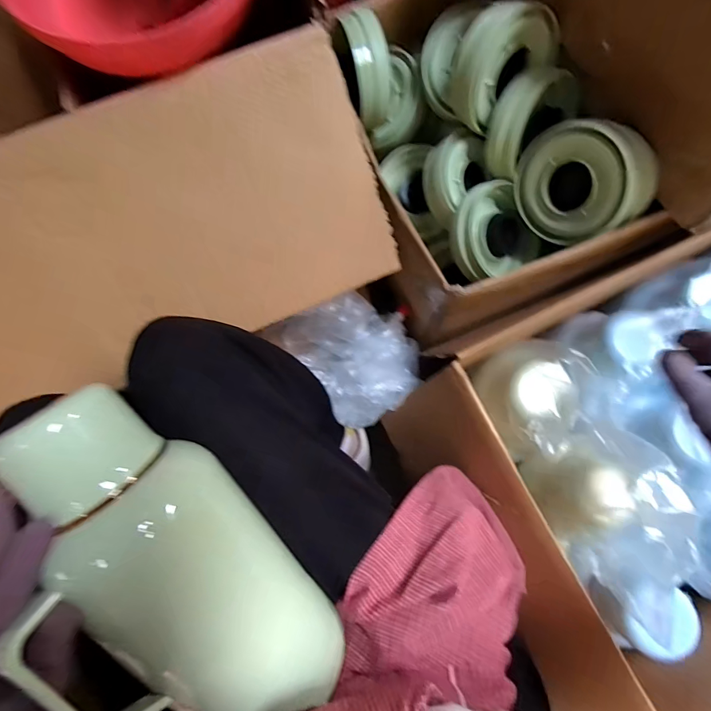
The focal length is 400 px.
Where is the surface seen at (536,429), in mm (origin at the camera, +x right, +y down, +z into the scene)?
(192, 79, 420)

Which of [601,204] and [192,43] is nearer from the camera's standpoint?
[192,43]

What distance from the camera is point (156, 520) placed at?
0.859ft

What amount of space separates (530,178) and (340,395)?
371mm

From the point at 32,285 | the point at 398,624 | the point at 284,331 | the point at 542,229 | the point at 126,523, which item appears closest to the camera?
the point at 126,523

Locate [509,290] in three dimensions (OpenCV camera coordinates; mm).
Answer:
(187, -79, 481)

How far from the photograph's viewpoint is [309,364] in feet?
2.100

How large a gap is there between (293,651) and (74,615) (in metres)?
0.153

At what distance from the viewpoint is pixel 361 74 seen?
1.555 feet

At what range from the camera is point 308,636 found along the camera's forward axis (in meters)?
0.312

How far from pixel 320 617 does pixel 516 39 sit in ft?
2.048

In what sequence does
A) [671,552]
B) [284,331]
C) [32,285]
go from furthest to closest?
1. [32,285]
2. [284,331]
3. [671,552]

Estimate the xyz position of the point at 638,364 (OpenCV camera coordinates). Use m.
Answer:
(0.348, 0.011, 0.487)

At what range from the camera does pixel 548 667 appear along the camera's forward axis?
0.389m

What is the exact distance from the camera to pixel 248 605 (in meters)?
0.291

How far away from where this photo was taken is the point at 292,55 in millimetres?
365

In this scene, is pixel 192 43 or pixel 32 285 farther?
pixel 32 285

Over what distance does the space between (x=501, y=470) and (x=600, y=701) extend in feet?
0.703

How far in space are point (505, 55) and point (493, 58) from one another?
0.062 feet

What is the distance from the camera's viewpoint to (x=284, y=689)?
0.288m

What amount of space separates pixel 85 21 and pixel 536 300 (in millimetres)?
592

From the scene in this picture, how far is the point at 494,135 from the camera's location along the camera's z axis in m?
0.483

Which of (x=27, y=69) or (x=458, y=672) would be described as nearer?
(x=458, y=672)
